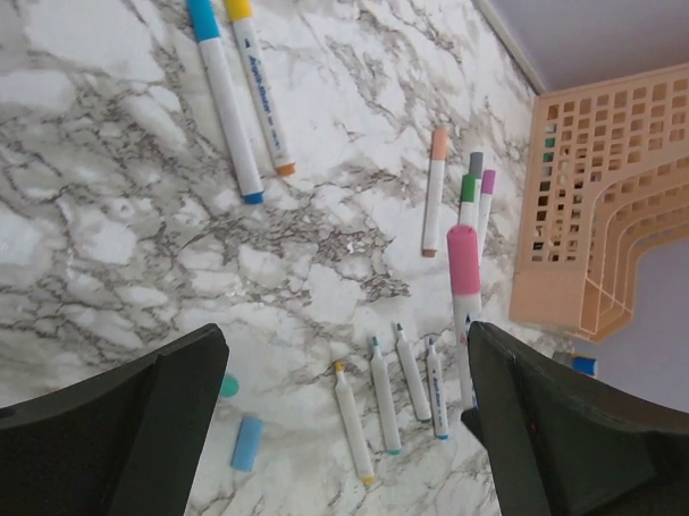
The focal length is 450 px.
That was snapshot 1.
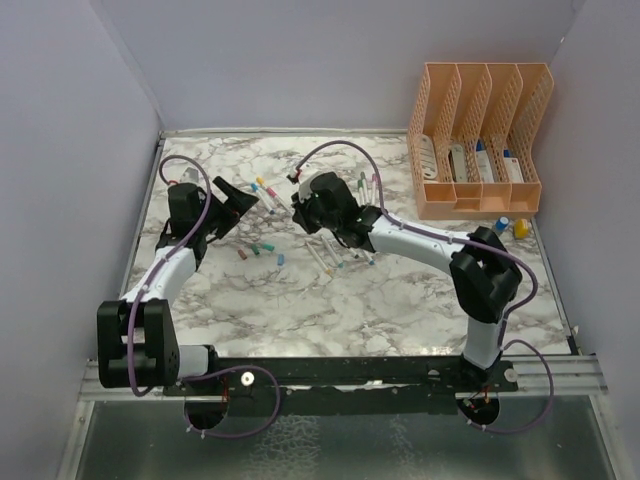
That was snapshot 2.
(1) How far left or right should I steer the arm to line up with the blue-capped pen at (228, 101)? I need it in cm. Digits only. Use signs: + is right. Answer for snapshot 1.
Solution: -7.0
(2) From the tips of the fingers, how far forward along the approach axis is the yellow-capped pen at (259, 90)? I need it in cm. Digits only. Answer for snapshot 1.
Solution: 17.8
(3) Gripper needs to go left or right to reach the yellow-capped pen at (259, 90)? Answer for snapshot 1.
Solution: left
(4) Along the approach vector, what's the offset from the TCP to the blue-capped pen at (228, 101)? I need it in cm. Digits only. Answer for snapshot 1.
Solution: 15.6
